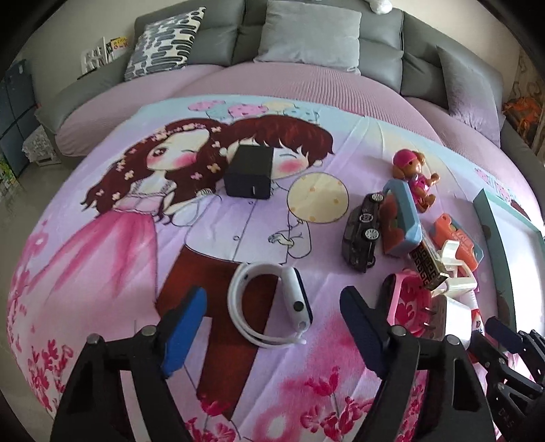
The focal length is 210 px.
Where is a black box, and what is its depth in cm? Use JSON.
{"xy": [247, 178], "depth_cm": 17.7}
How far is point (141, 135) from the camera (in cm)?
25.1
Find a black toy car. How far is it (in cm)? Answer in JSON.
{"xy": [362, 234], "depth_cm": 14.1}
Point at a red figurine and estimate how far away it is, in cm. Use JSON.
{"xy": [407, 162], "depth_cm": 19.7}
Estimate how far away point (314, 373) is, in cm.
11.0
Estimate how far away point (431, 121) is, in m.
0.48
